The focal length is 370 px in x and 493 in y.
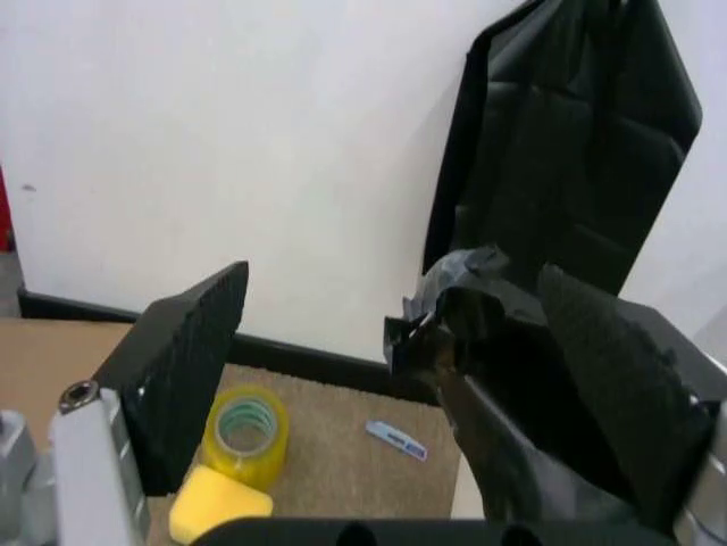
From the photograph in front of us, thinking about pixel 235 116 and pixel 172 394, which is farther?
pixel 235 116

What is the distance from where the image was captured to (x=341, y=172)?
550mm

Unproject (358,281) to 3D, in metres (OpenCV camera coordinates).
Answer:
(-0.008, 0.008, 0.617)

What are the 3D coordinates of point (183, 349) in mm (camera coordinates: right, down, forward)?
(-42, 13, 85)

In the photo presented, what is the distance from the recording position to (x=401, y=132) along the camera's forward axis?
1.746 ft

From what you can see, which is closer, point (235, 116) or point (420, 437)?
point (235, 116)

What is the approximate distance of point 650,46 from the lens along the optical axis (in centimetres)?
44.9

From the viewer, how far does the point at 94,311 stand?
61.8 cm

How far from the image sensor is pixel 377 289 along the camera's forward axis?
62.5 centimetres

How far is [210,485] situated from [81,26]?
0.478 m

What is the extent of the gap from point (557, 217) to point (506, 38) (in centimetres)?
21.1

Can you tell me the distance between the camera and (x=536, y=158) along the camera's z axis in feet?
1.649

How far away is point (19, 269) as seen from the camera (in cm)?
71.2

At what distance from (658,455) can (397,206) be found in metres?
0.506

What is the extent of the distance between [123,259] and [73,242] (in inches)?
3.02

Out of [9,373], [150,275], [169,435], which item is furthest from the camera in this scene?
[150,275]

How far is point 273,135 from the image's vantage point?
52.8 cm
